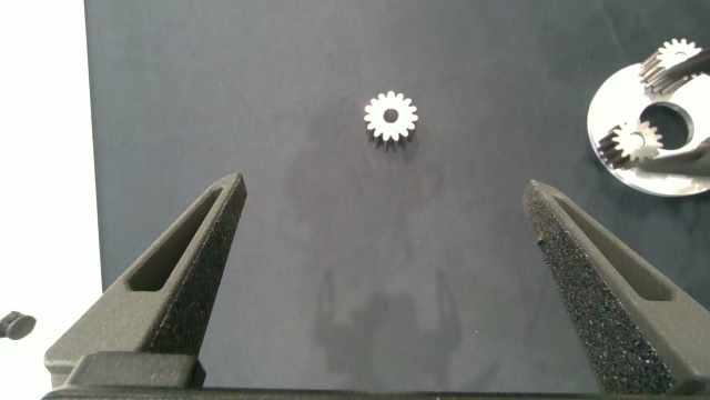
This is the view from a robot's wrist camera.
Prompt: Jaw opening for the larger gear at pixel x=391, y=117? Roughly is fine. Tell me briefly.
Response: It's about 48mm across.

